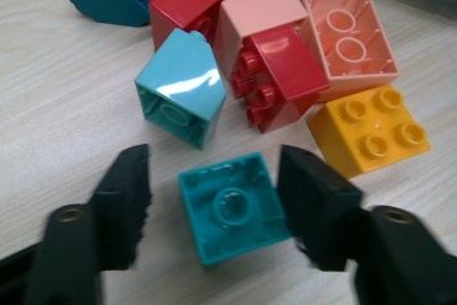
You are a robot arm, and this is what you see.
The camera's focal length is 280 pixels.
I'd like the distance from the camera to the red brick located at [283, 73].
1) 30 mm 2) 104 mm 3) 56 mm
2) 104 mm
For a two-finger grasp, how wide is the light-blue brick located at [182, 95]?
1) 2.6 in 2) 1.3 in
2) 1.3 in
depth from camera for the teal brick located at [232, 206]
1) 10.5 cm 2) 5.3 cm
1) 10.5 cm
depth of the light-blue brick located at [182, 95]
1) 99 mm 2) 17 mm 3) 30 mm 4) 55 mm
1) 99 mm
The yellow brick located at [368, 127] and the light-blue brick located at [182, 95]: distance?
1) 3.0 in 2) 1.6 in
1) 3.0 in
